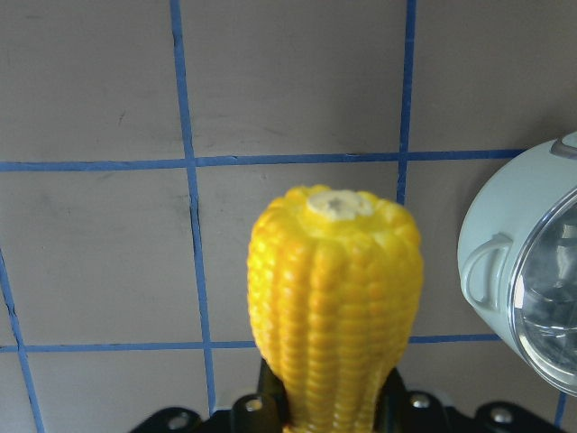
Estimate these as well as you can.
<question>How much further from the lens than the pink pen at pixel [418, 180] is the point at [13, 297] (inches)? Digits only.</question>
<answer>Can't see any pink pen.</answer>
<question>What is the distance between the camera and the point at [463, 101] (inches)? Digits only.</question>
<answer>17.9</answer>
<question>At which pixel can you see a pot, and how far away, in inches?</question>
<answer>[514, 198], 15.8 in</answer>
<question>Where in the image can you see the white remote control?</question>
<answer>No white remote control in this image.</answer>
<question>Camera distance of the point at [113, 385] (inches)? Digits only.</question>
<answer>21.9</answer>
